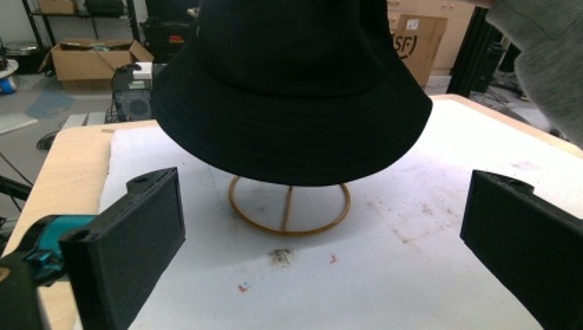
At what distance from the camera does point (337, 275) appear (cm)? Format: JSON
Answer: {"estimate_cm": 30.0}
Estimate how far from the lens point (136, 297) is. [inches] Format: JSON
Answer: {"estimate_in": 2.7}
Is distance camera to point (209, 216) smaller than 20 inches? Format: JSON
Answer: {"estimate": true}
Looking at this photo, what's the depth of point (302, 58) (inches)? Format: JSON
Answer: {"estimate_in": 8.9}
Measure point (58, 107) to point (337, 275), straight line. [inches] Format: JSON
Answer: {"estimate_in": 96.7}
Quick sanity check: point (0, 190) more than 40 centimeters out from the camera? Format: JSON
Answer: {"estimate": true}
